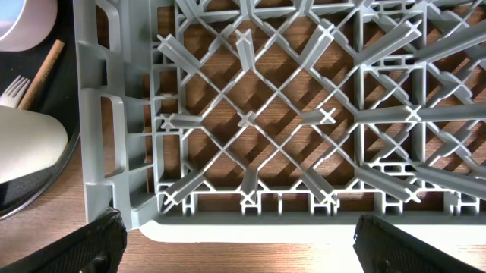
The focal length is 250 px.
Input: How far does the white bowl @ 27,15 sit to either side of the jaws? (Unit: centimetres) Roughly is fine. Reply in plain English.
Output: It comes to 20 centimetres to the left.
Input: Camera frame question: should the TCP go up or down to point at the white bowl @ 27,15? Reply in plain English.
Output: Move the hand up.
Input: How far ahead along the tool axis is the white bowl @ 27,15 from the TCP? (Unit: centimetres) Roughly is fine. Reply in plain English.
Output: Roughly 18 centimetres.
